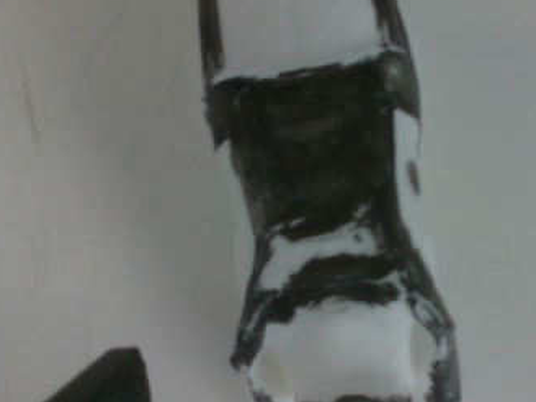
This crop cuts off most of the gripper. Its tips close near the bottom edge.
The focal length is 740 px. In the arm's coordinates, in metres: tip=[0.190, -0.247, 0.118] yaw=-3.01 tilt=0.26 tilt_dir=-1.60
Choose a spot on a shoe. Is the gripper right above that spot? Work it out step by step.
Shoe: at (345, 360)
Going straight down, the gripper lands at: (378, 335)
Error right in the image ≈ -0.007 m
Error up in the image ≈ -0.004 m
Image right, in the arm's axes = (cos(yaw), sin(yaw)) = (cos(-3.01), sin(-3.01)) = (-0.991, -0.131)
Image up, in the arm's axes = (-sin(yaw), cos(yaw)) = (0.131, -0.991)
Move = error right · image right + error up · image up = -0.007 · (-0.991, -0.131) + (-0.004) · (0.131, -0.991) = (0.006, 0.005) m
Goal = tip + move = (0.190, -0.247) + (0.006, 0.005) = (0.196, -0.242) m
Length of the move = √(0.006² + 0.005²) = 0.008 m
Lined up (within 0.02 m)? 0.008 < 0.02, so yes
